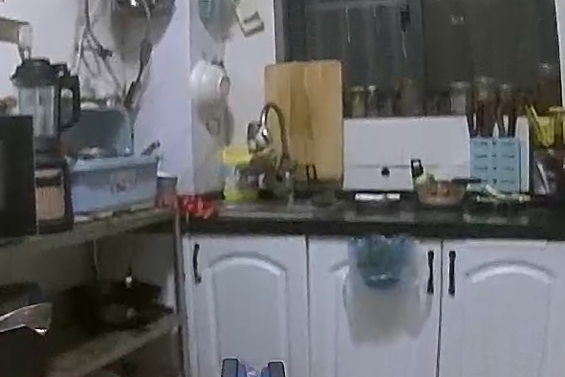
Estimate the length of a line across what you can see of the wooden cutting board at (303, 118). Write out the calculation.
True span: about 45.1 cm
Edges: (303, 61), (303, 172)
Span in pixels = 172 - 61 = 111 px
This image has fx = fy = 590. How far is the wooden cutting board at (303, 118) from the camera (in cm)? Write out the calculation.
Depth = focal length * true span / span in pixels = 590 * 45.1 / 111 = 239.7 cm
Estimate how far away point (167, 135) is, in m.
2.236
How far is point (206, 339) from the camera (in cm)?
200.4
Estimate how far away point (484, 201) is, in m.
1.959
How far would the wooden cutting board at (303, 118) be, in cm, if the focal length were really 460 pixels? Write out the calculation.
Depth = focal length * true span / span in pixels = 460 * 45.1 / 111 = 186.9 cm
